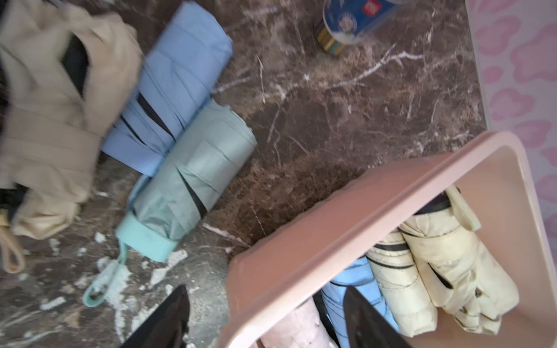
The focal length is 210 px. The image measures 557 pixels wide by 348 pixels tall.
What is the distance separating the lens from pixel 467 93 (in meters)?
0.40

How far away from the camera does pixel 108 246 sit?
203 millimetres

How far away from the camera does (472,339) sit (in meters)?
0.23

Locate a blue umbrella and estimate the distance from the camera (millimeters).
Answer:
[177, 76], 192 millimeters

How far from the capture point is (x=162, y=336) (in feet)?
0.22

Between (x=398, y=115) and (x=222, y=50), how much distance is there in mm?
282

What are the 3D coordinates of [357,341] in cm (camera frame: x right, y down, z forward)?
(3.1, 6.2, 8.4)

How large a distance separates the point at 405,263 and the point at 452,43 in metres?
0.38

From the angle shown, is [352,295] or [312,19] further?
[312,19]

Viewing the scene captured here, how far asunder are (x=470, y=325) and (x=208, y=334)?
0.894ft

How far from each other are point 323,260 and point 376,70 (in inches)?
12.05

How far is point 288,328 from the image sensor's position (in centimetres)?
19.6

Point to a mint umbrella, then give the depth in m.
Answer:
(193, 176), 0.197 m

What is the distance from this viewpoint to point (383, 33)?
335 millimetres

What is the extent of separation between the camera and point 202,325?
0.23 meters

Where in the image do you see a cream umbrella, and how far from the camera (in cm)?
(54, 106), 14.2 cm

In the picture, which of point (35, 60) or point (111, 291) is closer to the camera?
point (35, 60)

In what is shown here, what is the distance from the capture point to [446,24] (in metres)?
0.39

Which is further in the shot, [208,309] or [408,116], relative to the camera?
[408,116]

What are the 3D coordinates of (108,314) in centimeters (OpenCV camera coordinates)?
(-17.6, 13.6, 20.1)
